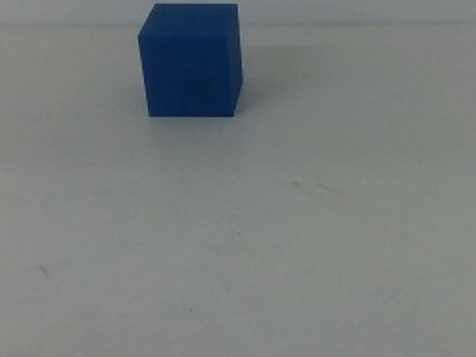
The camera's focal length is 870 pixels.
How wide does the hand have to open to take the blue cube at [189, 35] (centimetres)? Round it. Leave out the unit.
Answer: 6
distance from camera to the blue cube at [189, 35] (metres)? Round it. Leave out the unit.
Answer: 0.49
